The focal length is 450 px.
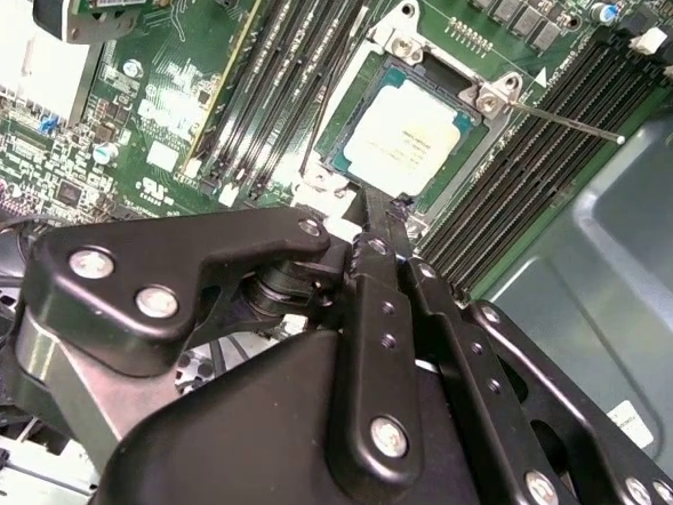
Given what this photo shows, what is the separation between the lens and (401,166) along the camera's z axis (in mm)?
211

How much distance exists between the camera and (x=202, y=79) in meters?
0.203

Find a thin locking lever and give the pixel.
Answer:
[563, 121]

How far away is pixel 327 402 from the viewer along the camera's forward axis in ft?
0.234

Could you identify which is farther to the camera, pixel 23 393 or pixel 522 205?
pixel 522 205

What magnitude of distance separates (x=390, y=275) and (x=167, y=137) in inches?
6.11

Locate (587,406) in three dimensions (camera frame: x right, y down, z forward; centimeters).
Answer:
(5.6, 3.4, 9.9)

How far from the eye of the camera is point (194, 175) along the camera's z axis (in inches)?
8.13

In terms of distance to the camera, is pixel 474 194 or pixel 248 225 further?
pixel 474 194

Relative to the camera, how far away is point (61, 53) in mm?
192

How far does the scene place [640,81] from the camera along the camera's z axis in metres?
0.191

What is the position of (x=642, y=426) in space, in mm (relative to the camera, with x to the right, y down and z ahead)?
(98, 56, 143)

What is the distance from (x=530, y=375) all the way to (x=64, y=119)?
223 millimetres

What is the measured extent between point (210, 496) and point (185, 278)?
35 mm

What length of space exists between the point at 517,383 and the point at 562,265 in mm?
125

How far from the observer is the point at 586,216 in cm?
21.5

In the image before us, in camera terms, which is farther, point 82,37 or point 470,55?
point 470,55

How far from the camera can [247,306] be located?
0.354 ft
